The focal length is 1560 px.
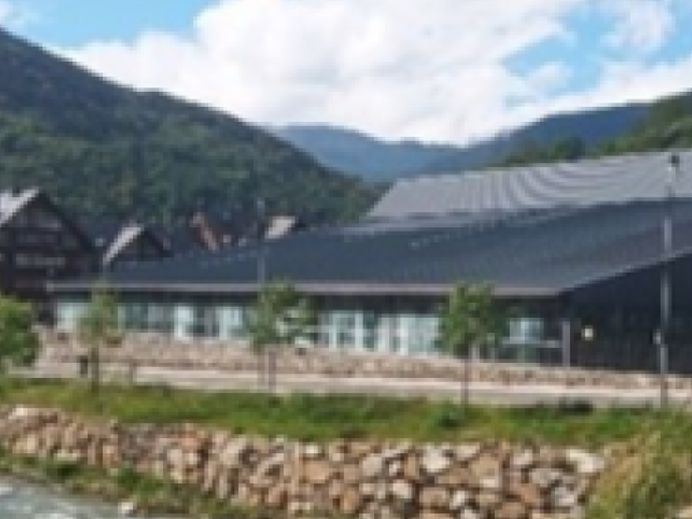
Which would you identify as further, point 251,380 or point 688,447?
point 251,380

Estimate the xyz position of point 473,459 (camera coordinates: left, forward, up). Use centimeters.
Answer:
(-270, 3283, -424)

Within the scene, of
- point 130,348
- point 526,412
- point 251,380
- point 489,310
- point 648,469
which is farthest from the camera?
point 130,348

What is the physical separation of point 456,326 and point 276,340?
29.1 ft

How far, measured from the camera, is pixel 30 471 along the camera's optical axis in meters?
43.7

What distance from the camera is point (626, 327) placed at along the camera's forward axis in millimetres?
47170

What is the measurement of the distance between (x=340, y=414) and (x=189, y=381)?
1395 centimetres

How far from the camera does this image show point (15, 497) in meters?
38.8

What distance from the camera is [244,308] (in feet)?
211

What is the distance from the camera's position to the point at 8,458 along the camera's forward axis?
4636 centimetres

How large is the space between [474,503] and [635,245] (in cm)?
2168

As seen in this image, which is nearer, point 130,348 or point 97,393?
point 97,393

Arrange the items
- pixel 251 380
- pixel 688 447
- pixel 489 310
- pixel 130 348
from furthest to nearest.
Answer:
pixel 130 348
pixel 251 380
pixel 489 310
pixel 688 447

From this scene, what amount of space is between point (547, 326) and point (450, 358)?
4.01 m

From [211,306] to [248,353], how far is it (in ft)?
22.9

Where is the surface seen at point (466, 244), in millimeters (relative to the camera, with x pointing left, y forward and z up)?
(-4784, 61760, 594)

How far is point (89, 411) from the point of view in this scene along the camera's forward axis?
47417 mm

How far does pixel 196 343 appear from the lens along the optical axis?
66.5 metres

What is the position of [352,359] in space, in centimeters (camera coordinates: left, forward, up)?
(-24, 5410, -348)

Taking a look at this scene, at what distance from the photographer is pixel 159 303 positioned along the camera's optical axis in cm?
7096

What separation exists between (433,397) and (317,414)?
9.89 feet

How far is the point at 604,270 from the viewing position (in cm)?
4778

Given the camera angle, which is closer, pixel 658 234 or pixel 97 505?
pixel 97 505
